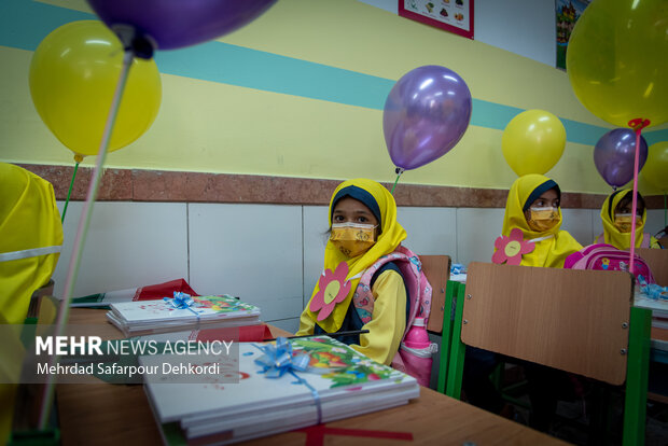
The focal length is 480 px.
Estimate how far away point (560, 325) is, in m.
0.781
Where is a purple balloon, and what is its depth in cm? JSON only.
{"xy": [426, 115], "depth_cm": 135.2}
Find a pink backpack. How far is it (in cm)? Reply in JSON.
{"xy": [417, 308], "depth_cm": 109.5}
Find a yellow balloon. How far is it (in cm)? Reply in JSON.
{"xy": [91, 87], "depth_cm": 93.4}
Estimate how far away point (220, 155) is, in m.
1.380
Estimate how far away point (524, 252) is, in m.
1.699
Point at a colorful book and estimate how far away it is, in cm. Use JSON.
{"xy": [181, 315], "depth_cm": 83.7}
